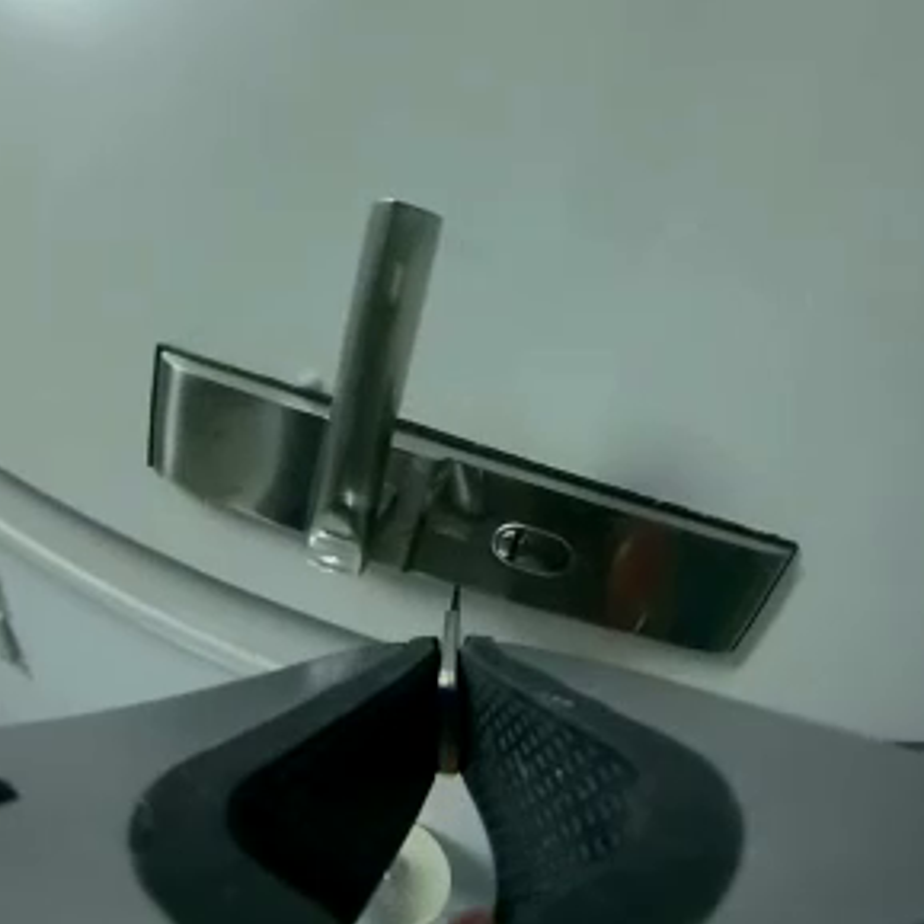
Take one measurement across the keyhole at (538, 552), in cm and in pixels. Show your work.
True size: about 3.9 cm
Endpoints: (490, 540), (571, 560)
Size in the image = sqrt((571 - 490)^2 + (560 - 540)^2) = 83 px
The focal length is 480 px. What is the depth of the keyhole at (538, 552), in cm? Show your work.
Depth = focal length * true size / size in the image = 480 * 3.9 / 83 = 22.6 cm
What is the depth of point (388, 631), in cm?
25.1
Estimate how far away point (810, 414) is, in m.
0.19
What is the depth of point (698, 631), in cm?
22.1
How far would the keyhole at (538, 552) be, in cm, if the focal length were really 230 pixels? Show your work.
Depth = focal length * true size / size in the image = 230 * 3.9 / 83 = 10.8 cm
